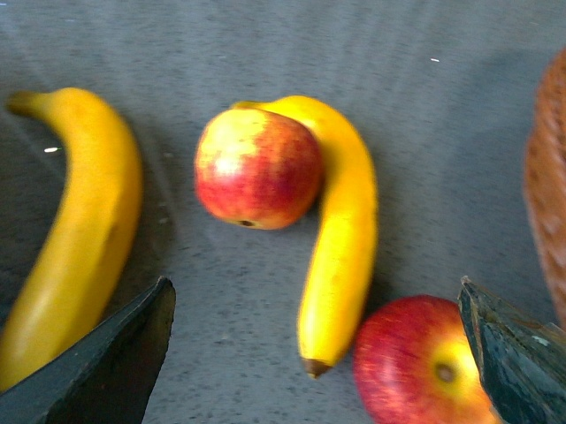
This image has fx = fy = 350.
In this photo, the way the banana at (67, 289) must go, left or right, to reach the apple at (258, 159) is right.
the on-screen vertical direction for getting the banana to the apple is up
